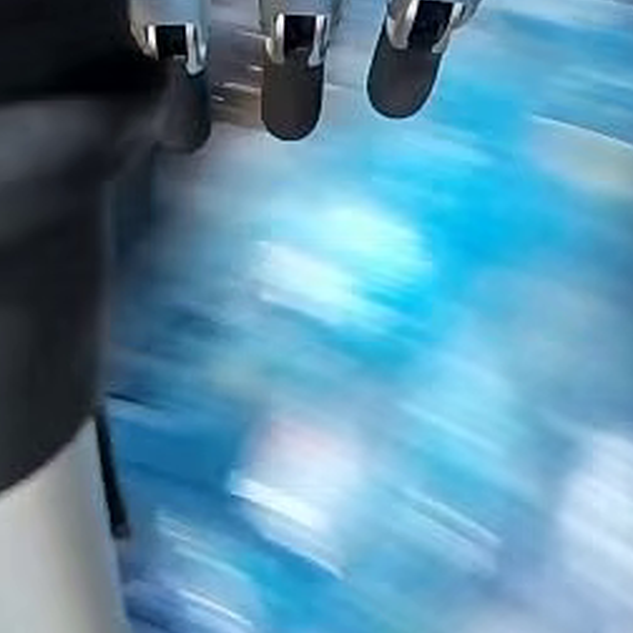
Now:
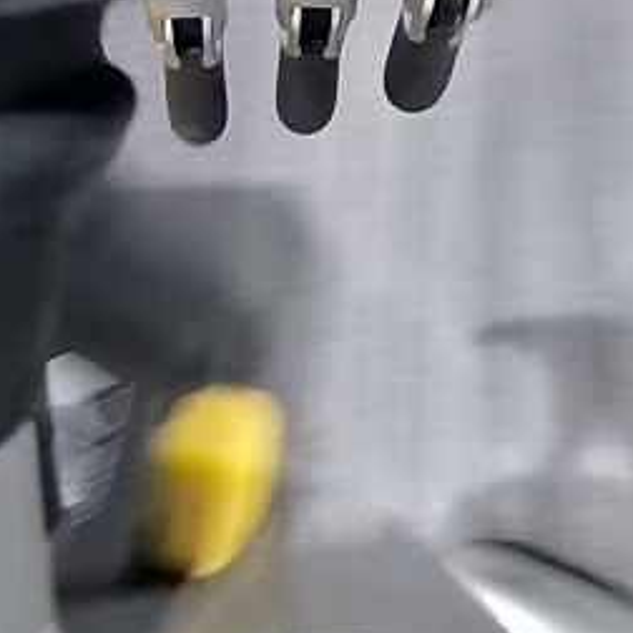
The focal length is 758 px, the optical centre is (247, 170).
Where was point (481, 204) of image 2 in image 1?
out of view
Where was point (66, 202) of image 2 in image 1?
on the gripper
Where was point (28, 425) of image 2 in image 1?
on the gripper
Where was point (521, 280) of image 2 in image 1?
out of view
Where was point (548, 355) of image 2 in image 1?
out of view
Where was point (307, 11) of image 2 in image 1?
on the gripper
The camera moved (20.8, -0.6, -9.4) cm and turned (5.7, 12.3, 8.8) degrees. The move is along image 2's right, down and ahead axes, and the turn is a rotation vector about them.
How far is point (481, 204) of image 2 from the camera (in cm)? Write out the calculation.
In image 1: out of view, so can't triangulate
Estimated depth: about 57.7 cm
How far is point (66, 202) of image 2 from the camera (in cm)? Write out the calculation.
In image 1: it moves with the camera, so can't triangulate
Estimated depth: about 6.2 cm
